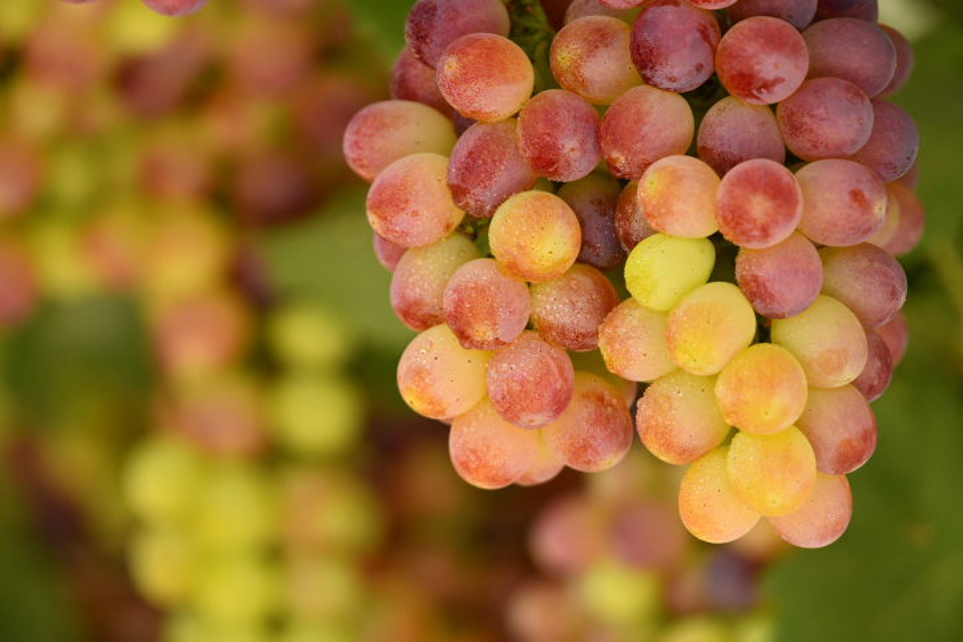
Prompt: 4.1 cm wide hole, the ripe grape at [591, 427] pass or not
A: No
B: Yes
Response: B

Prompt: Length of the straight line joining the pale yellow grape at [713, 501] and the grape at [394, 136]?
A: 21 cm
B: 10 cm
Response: B

